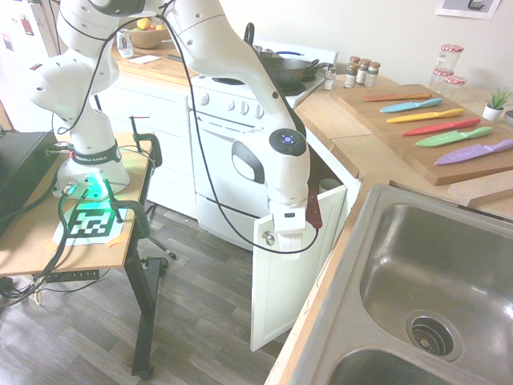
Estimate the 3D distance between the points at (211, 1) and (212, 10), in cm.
1.6
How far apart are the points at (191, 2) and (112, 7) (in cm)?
13.7
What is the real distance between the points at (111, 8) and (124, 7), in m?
0.022
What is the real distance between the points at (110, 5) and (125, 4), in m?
0.026
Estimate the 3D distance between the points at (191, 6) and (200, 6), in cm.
1.6
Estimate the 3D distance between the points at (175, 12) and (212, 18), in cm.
6.4
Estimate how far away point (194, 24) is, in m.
0.542
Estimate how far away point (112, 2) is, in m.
0.529
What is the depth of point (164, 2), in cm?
54.3
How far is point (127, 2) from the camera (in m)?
0.532
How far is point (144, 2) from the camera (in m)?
0.539
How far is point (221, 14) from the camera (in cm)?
56.2
